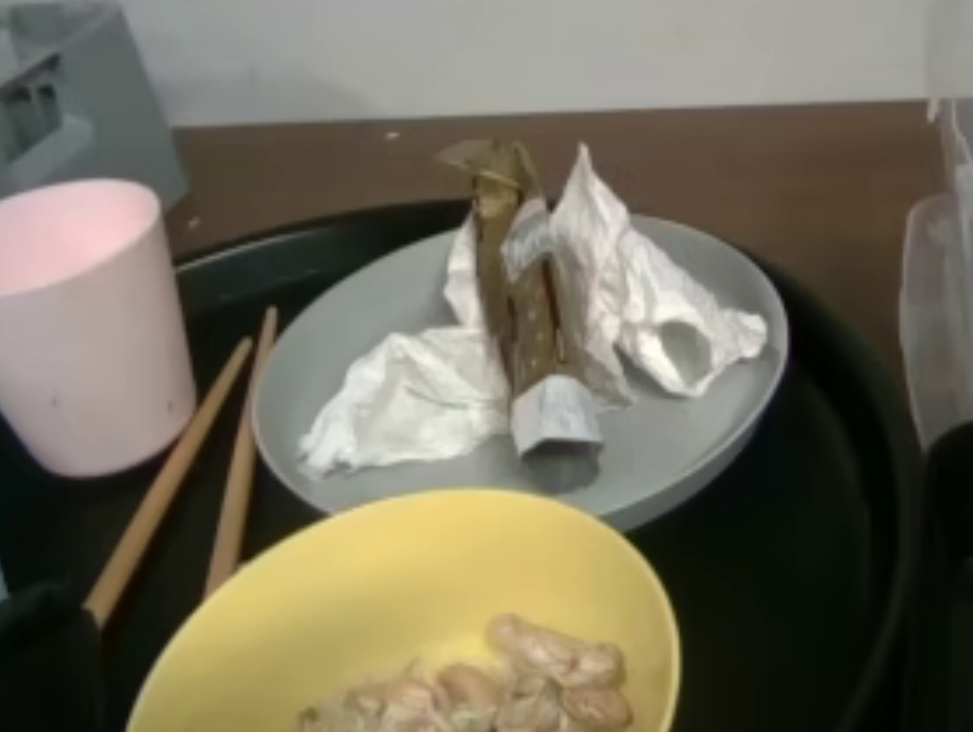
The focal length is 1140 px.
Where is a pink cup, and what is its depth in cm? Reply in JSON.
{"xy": [68, 309], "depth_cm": 35.1}
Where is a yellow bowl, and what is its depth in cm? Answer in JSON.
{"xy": [379, 590], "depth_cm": 29.7}
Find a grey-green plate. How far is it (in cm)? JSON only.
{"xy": [677, 439], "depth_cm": 37.4}
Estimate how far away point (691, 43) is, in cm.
61.8
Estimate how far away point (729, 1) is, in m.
0.604
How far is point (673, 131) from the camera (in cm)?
60.8
